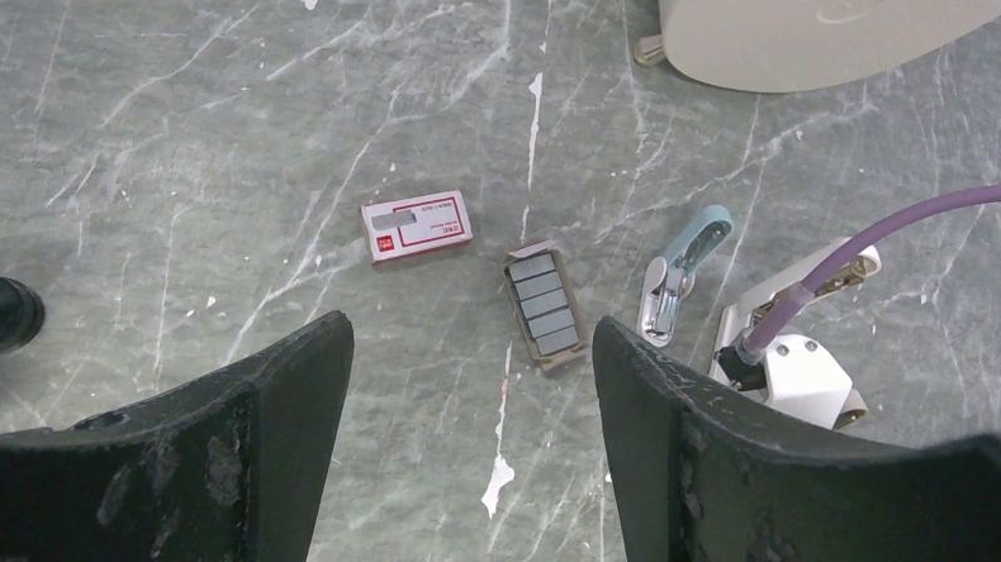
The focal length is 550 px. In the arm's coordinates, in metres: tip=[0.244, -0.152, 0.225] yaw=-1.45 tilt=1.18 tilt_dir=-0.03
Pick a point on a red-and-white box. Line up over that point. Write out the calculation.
Red-and-white box: pixel (413, 225)
Where the gripper would land: (370, 373)
Offset right in the picture ≈ 0.019 m
Offset up in the picture ≈ 0.095 m
Picture right, in the arm's axes = (cos(yaw), sin(yaw)) = (cos(-1.45), sin(-1.45)) = (0.121, -0.993)
Picture up, in the arm's axes = (-sin(yaw), cos(yaw)) = (0.993, 0.121)
Move = offset right * picture right + offset up * picture up = 0.019 * (0.121, -0.993) + 0.095 * (0.993, 0.121) = (0.097, -0.007) m
Goal = tip + move = (0.244, -0.152) + (0.097, -0.007) = (0.341, -0.159) m
Length of the move = sqrt(0.097^2 + (-0.007)^2) = 0.097 m
Lined up to begin with (within 0.02 m)? 0.097 >= 0.02, so no
